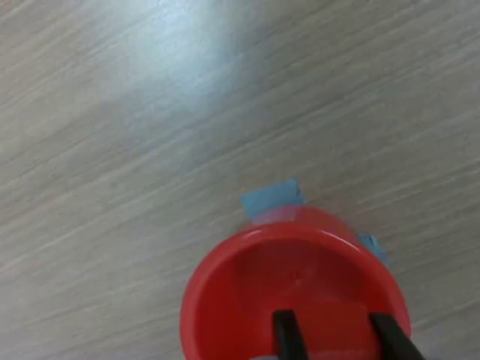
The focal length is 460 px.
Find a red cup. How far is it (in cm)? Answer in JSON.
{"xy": [298, 260], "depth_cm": 25.7}
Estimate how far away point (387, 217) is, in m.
0.251
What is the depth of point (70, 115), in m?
0.268
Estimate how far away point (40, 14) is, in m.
0.260
